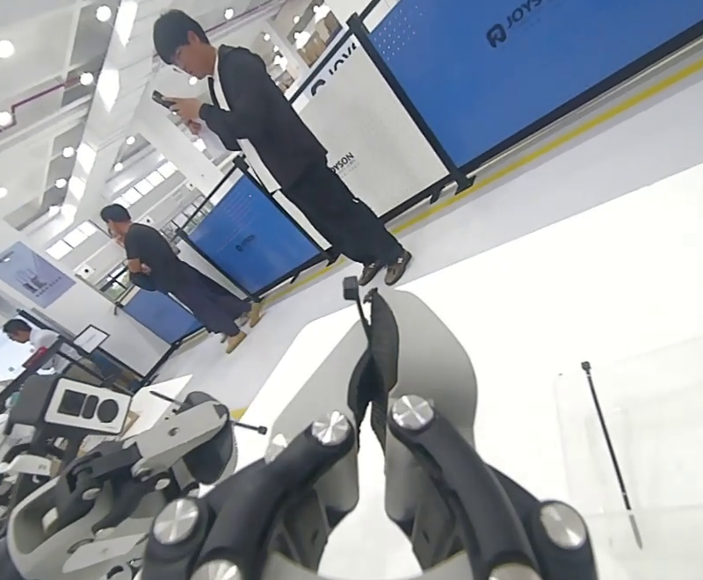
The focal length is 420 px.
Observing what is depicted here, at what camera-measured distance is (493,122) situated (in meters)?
2.275

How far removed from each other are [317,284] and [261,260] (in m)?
0.871

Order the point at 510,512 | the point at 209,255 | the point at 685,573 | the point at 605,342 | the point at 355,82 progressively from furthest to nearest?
the point at 209,255 > the point at 355,82 > the point at 605,342 > the point at 685,573 > the point at 510,512

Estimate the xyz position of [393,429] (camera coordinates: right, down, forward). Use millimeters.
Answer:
(10, 29, 79)

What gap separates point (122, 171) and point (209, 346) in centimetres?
286.0

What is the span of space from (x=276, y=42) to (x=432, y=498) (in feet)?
19.173

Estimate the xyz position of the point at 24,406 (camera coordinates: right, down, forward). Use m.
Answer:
(-0.217, 0.080, 0.273)

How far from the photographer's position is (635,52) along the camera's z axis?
182.4cm

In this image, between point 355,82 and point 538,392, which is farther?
point 355,82

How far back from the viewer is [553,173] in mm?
1870

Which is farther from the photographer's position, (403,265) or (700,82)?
(403,265)

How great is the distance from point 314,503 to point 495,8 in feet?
7.957

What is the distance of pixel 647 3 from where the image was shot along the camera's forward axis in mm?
1717

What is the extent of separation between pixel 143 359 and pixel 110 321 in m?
0.545

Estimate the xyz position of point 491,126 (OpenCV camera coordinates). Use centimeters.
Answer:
(82.2, -90.9, 229.0)

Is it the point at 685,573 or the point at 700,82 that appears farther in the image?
the point at 700,82

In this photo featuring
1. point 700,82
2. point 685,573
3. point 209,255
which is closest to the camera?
point 685,573

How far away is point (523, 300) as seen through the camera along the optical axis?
39.1 centimetres

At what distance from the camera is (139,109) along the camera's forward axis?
5.210 metres

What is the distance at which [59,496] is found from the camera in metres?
0.209

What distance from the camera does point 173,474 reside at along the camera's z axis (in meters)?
0.236

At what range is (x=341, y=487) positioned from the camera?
0.080 m

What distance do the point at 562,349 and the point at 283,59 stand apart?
5.493 metres
